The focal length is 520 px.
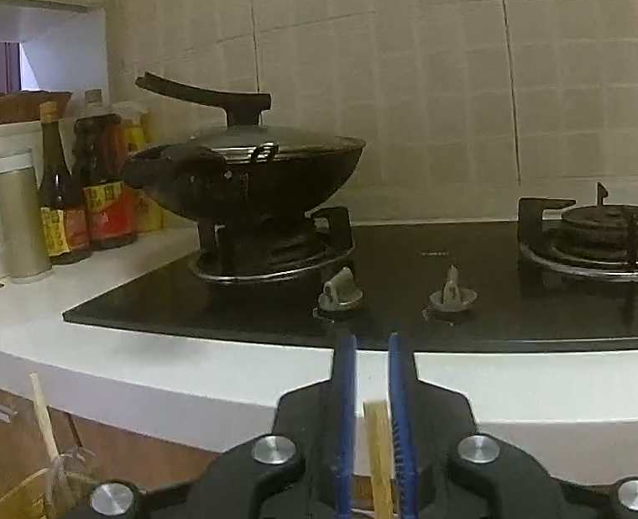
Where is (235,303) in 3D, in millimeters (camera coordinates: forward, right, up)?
(530, -87, -46)

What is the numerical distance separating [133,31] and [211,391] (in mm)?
938

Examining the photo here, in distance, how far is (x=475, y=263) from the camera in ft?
1.835

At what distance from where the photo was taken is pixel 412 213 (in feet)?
2.938

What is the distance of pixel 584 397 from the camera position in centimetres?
28.0

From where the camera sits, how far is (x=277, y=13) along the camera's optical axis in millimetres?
883

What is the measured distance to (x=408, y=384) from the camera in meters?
0.102

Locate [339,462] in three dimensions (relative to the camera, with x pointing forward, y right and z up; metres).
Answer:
(0.081, 0.003, -0.034)

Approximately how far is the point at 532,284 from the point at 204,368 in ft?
1.029

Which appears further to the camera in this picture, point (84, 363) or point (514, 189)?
point (514, 189)

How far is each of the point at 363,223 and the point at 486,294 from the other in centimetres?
46.4

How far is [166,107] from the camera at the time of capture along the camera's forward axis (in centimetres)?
102.1

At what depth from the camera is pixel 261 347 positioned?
1.399 feet

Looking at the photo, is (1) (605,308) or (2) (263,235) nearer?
(1) (605,308)

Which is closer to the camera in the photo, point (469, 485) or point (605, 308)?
point (469, 485)

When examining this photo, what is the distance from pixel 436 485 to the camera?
0.077 metres

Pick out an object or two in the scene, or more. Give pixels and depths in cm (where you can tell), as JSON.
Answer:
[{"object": "black hob", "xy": [459, 285]}, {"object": "chopstick", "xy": [379, 461]}, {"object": "lidded wok", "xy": [249, 175], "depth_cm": 53.5}]

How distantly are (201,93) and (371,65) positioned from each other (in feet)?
1.179
